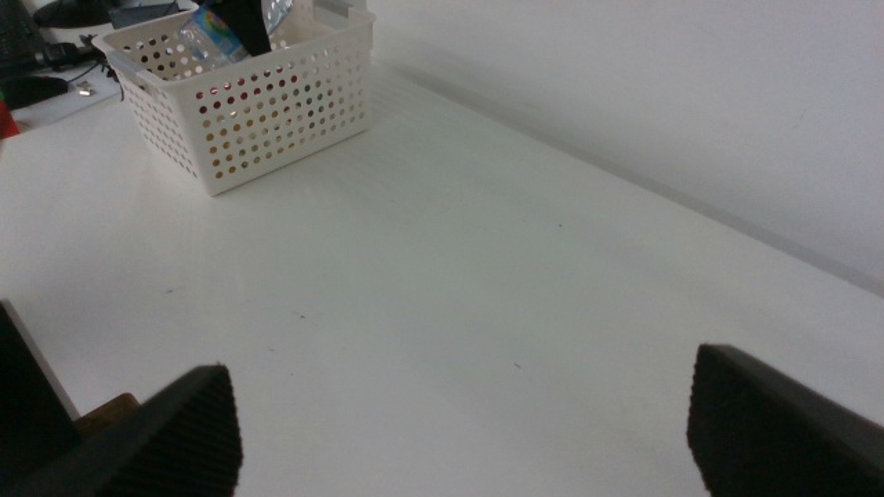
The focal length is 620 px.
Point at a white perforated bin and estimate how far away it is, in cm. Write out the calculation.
Pixel: (235, 119)
Edge pixels: (139, 123), (372, 26)
Span in pixels = sqrt((372 - 139)^2 + (123 - 26)^2) = 252 px
Actual span ≈ 29.0 cm
Distance = focal length * actual span / span in pixels = 620 * 29.0 / 252 = 71.3 cm
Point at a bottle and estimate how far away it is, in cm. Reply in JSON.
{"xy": [207, 36], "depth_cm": 66.9}
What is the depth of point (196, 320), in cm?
55.3
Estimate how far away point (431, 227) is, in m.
0.652
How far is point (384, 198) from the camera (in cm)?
69.5
